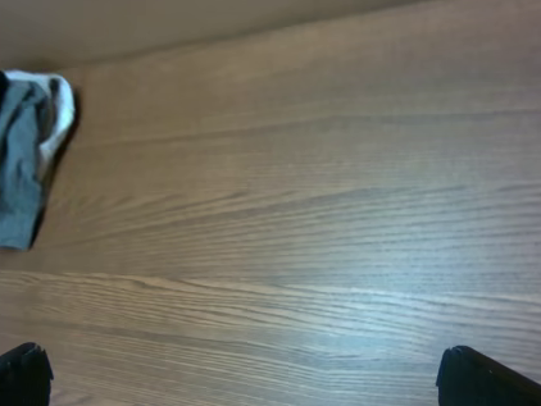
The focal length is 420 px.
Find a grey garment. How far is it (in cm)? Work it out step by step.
Pixel: (12, 199)
Endpoints: (6, 246), (25, 82)
Size in pixels = √((25 − 6)² + (246 − 82)²) = 165 px
Actual size ≈ 25.6 cm
Depth = focal length × actual size ÷ size in pixels = 420 × 25.6 ÷ 165 = 65.2 cm
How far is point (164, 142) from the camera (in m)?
0.63
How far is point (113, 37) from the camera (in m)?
0.67
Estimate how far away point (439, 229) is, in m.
0.46
